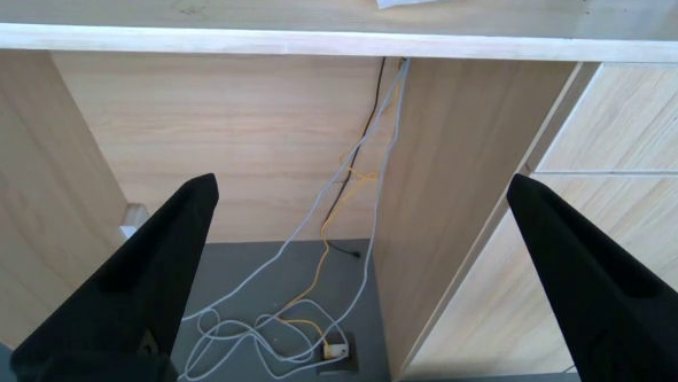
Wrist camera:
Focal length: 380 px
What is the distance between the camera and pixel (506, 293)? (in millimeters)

593 millimeters

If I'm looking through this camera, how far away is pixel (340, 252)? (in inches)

49.0 inches

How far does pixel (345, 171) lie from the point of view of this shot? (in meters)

1.053 meters

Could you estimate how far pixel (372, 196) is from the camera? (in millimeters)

1131 millimeters

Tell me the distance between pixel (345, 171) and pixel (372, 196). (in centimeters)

13.2 centimeters

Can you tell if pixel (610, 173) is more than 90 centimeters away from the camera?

no

